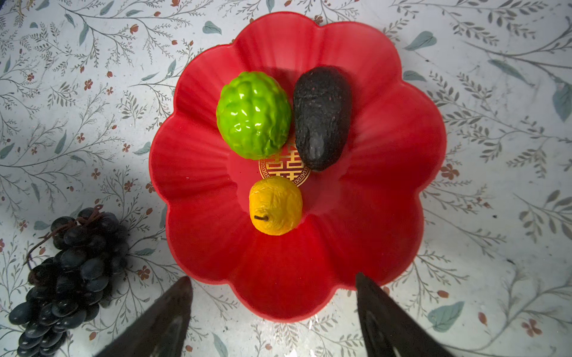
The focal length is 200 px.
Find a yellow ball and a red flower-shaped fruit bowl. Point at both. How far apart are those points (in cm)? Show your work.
Yellow ball: pixel (276, 205), depth ≈ 16.2 cm
Red flower-shaped fruit bowl: pixel (386, 155), depth ≈ 18.1 cm
Offset across the image ≈ 10.8 cm
Depth offset = 18.1 - 16.2 = 1.9 cm
Total distance = sqrt(offset across the image^2 + depth offset^2) = sqrt(10.8^2 + 1.9^2) = 11.0 cm
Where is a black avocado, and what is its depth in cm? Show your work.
Position in the image: (322, 117)
Edge pixels: (294, 119), (351, 118)
Apparent size = sqrt((351 - 294)^2 + (119 - 118)^2) = 57 px
Actual size ≈ 5.0 cm
Distance = focal length * actual size / apparent size = 200 * 5.0 / 57 = 17.5 cm
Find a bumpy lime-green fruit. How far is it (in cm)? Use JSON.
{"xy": [253, 114], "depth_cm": 16.4}
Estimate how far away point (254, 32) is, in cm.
20.1
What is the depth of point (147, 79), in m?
0.28
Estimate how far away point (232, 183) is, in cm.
22.8
